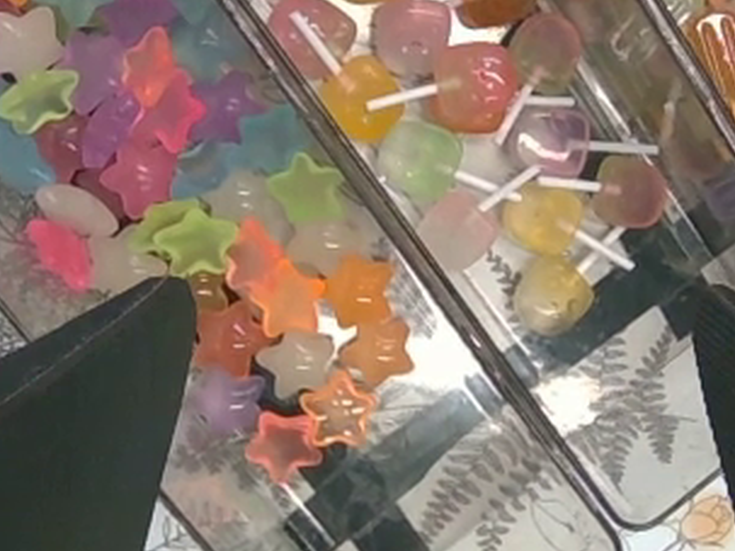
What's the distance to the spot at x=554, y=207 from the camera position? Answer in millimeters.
Approx. 274 mm
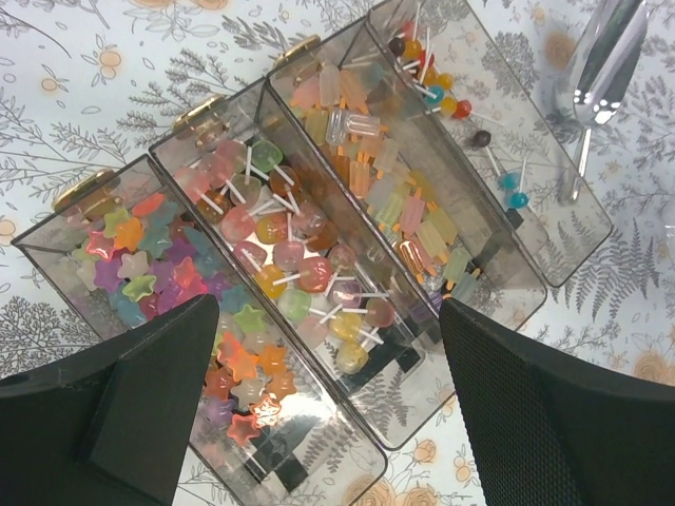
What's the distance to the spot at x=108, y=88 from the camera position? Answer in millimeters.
Approx. 278 mm
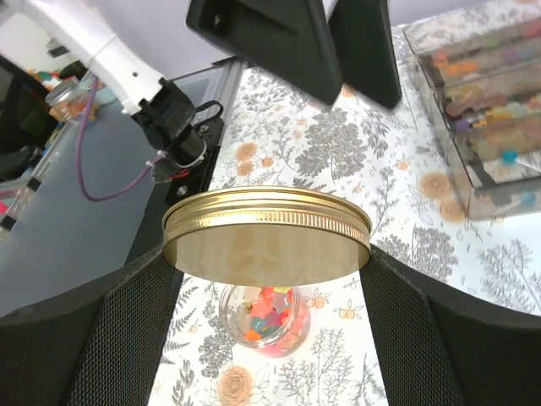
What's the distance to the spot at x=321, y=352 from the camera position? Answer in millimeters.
Approx. 340 mm
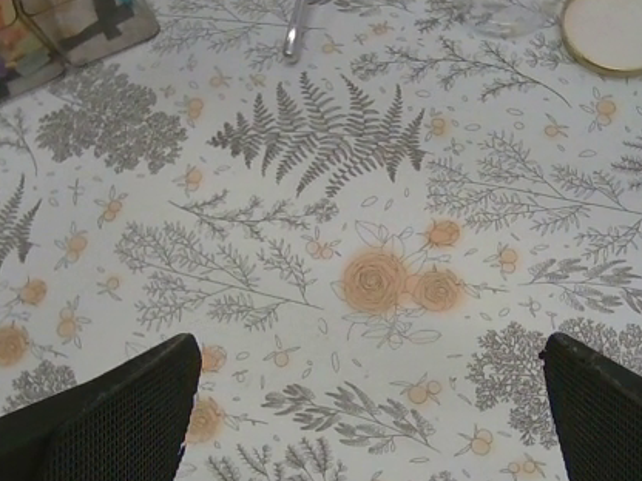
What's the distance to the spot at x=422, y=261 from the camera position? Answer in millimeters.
Approx. 393 mm
